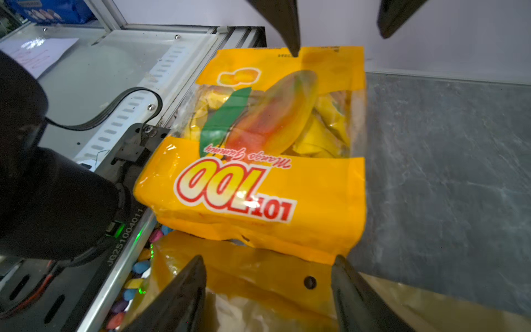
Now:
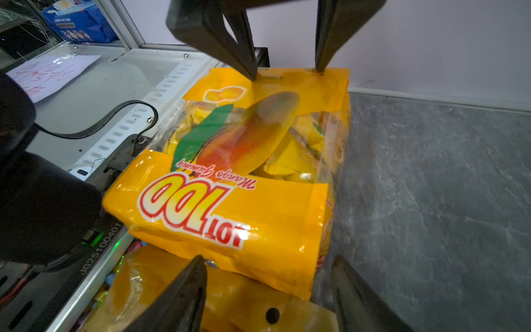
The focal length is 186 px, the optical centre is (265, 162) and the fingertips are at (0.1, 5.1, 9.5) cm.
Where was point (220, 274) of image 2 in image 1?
[250, 252]
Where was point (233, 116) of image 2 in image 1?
[253, 99]
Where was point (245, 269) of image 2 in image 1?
[282, 243]
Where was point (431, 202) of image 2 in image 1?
[437, 171]
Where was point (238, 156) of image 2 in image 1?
[267, 137]
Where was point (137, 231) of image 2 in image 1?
[166, 218]
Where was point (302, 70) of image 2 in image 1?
[316, 49]
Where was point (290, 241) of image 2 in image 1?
[337, 210]
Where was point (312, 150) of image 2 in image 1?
[331, 129]
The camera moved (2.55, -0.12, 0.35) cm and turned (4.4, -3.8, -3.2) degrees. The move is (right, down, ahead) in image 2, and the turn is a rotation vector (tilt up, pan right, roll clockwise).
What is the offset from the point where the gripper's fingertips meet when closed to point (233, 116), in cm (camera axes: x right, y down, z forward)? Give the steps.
In image 1: (253, 99)
Lens distortion: small
Corrected for the turn = (253, 99) rotated by (-4.4, 3.8, 3.2) degrees = (269, 114)
Shift in x = 269 - 233 = 36 px
Pixels from centre = 269 - 265 = 4 px
Depth = (focal length * move right - pixels from centre * move ahead) / shift = (186 * 2.55 - 4 * 0.35) / 36 = (474.3 - 1.4) / 36 = 472.9 / 36 = 13.1 cm
Right of the camera ~ -2.3 cm
Down from the camera ~ -3.0 cm
Offset = (right, down, depth) - fingertips = (-2.3, -3.0, 13.1) - (0.1, 5.1, 9.5) = (-2.4, -8.1, 3.6) cm
Between the fingers? no
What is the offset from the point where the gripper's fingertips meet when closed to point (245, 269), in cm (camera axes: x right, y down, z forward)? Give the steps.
In image 1: (282, 243)
Lens distortion: small
Corrected for the turn = (282, 243) rotated by (-4.4, 3.8, 3.2) degrees = (290, 263)
Shift in x = 290 - 245 = 45 px
Pixels from centre = 290 - 265 = 25 px
Depth = (focal length * move right - pixels from centre * move ahead) / shift = (186 * 2.55 - 25 * 0.35) / 45 = (474.3 - 8.75) / 45 = 465.55 / 45 = 10.3 cm
Right of the camera ~ -1.1 cm
Down from the camera ~ 5.5 cm
Offset = (right, down, depth) - fingertips = (-1.1, 5.5, 10.3) - (0.1, 5.1, 9.5) = (-1.2, 0.4, 0.8) cm
Between the fingers? yes
